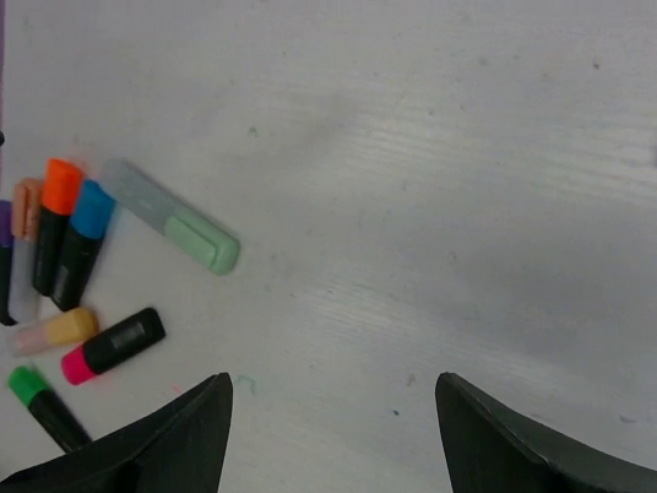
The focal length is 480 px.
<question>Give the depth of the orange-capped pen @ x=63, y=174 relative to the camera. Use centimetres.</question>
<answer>32.9</answer>
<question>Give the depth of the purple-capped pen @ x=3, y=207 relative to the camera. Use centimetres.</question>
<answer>37.4</answer>
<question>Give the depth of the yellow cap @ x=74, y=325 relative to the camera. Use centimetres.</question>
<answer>34.5</answer>
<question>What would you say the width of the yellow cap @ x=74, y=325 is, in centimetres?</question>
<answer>2.3</answer>
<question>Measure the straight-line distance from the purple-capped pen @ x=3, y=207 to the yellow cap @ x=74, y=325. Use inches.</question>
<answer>4.7</answer>
